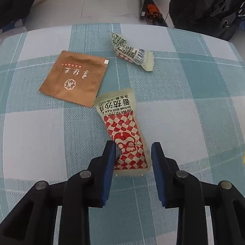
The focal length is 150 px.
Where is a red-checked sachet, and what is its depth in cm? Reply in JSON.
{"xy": [125, 136], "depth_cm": 12.1}
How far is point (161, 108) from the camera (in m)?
0.159
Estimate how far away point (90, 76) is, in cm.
15.4
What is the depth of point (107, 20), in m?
0.848
